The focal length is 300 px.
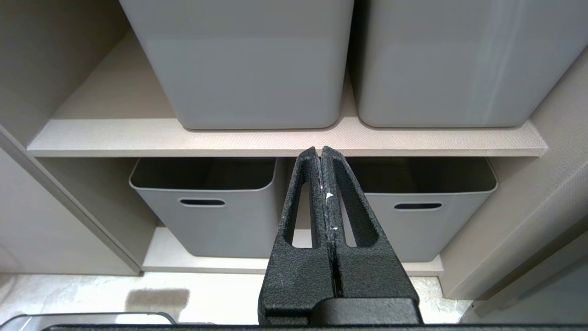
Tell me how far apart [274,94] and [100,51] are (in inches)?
16.26

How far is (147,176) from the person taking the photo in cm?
54.1

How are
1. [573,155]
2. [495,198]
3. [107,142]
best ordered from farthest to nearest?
[495,198], [107,142], [573,155]

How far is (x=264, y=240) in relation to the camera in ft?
2.060

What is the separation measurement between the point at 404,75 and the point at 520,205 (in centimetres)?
28.8

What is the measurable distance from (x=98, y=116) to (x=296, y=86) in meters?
0.317

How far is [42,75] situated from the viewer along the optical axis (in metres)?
0.439

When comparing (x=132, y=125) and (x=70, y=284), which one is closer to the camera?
(x=132, y=125)

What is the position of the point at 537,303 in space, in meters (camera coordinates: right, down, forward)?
(0.411, 0.227, 0.504)

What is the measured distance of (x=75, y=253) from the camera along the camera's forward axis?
2.063ft

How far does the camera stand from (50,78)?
1.481 ft

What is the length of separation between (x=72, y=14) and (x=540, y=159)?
748 millimetres

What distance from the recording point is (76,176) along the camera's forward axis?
49.3cm

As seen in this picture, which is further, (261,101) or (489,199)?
(489,199)

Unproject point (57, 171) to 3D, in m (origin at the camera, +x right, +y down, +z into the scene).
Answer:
(-0.362, 0.004, 0.456)

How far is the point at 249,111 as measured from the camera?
0.386m

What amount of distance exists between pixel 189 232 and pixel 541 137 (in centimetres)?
61.1

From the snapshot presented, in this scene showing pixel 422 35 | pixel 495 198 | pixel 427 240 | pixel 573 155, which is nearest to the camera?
pixel 422 35

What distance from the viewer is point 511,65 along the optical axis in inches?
12.71

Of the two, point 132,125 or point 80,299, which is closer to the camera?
point 132,125

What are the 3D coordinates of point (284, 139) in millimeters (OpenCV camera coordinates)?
(-14, -40, 407)

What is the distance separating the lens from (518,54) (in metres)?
0.312

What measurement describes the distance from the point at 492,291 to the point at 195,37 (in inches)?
27.73
